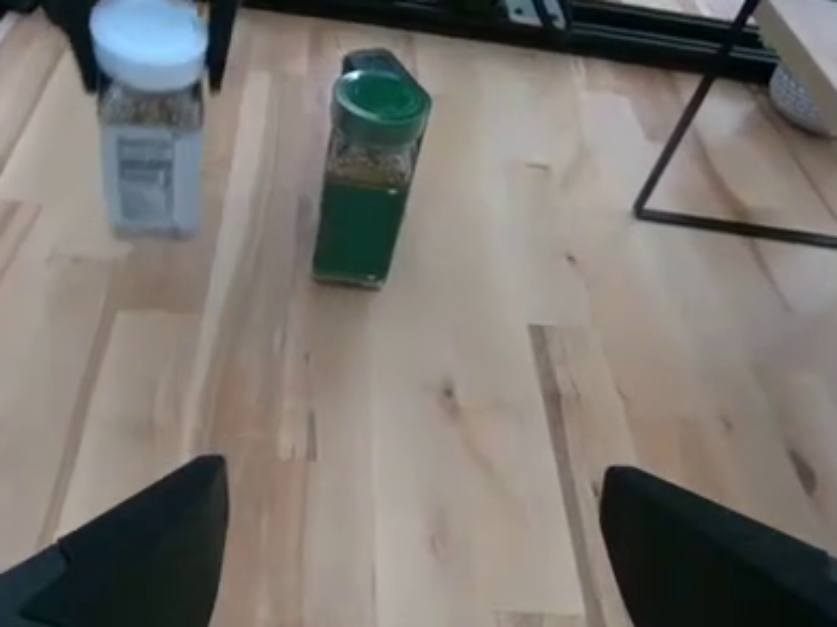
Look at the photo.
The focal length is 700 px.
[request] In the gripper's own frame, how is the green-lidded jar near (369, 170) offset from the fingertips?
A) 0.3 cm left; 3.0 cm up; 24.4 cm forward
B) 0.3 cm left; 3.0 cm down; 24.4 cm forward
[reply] A)
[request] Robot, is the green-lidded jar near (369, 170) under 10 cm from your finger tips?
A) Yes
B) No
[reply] B)
